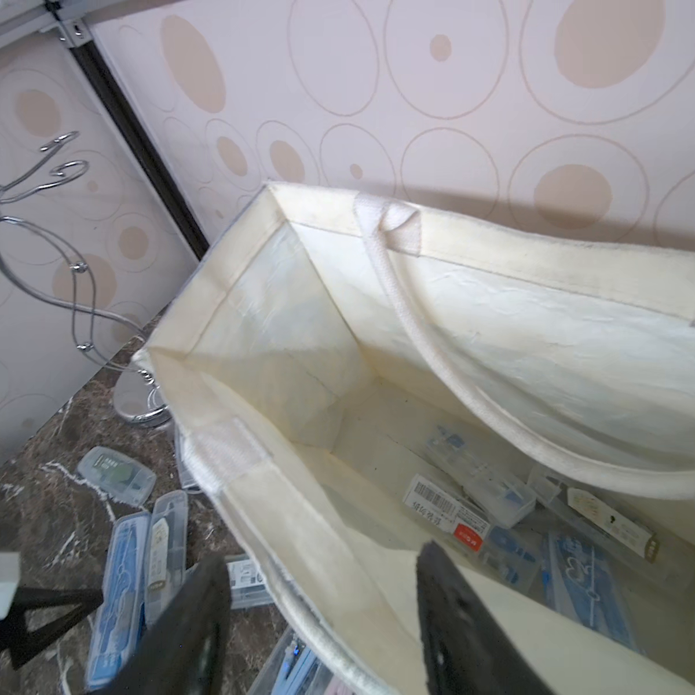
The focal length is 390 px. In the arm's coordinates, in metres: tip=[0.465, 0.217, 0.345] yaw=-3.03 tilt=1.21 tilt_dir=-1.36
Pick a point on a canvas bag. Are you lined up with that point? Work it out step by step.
Canvas bag: at (680, 375)
Where the gripper would land if lowered straight down: (372, 623)
Offset right in the picture: about 0.155 m
Offset up in the picture: about 0.089 m
Picture right, in the arm's axes = (cos(yaw), sin(yaw)) = (cos(-3.03), sin(-3.03)) = (-0.994, -0.111)
Picture up, in the arm's axes = (-sin(yaw), cos(yaw)) = (0.111, -0.994)
Move = offset right * picture right + offset up * picture up = 0.155 * (-0.994, -0.111) + 0.089 * (0.111, -0.994) = (-0.144, -0.106) m
Target = tip + move = (0.465, 0.217) + (-0.144, -0.106) = (0.321, 0.111) m
Length of the move = sqrt((-0.144)^2 + (-0.106)^2) = 0.179 m
Lined up (within 0.02 m)? 0.179 >= 0.02, so no
